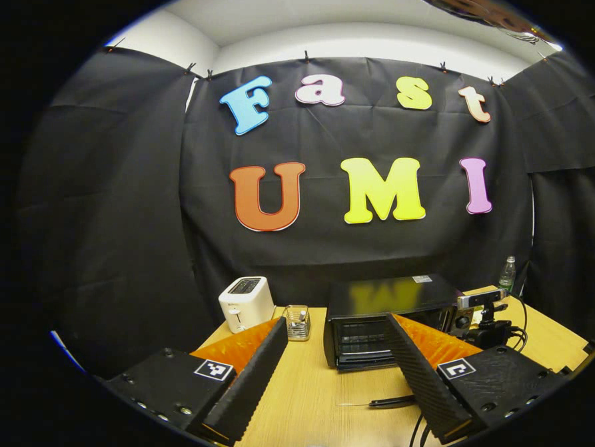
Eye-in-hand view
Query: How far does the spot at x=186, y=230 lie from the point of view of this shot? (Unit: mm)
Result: about 801 mm
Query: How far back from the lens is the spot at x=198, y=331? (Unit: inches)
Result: about 29.4 in
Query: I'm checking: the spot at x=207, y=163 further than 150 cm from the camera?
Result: no
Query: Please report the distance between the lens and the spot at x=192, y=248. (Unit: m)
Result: about 0.812 m
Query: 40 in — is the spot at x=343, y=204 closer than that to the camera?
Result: yes
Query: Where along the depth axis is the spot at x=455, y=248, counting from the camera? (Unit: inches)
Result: about 26.6 in
